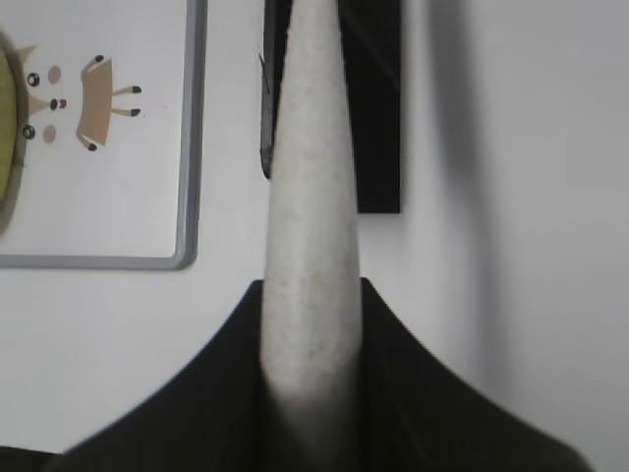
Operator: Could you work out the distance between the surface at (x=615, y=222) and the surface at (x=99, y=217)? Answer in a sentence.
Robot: The actual distance between the surface at (x=615, y=222) and the surface at (x=99, y=217) is close to 31.8 cm.
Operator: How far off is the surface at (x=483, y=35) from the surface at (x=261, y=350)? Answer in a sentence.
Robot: Measured in 3D, the distance from the surface at (x=261, y=350) to the surface at (x=483, y=35) is 26.8 cm.
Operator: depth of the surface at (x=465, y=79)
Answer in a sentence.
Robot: The estimated depth of the surface at (x=465, y=79) from the camera is 29.4 cm.
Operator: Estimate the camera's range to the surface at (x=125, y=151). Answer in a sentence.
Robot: By my estimate, the surface at (x=125, y=151) is 32.9 cm from the camera.
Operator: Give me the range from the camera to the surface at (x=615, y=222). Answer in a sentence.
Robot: From the lens, the surface at (x=615, y=222) is about 27.0 cm away.
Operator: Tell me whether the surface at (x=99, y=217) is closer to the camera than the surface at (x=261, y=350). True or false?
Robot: False
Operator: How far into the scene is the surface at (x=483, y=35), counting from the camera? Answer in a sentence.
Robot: The depth of the surface at (x=483, y=35) is 29.5 cm.
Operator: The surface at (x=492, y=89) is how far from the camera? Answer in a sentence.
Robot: The surface at (x=492, y=89) has a depth from the camera of 29.0 cm.
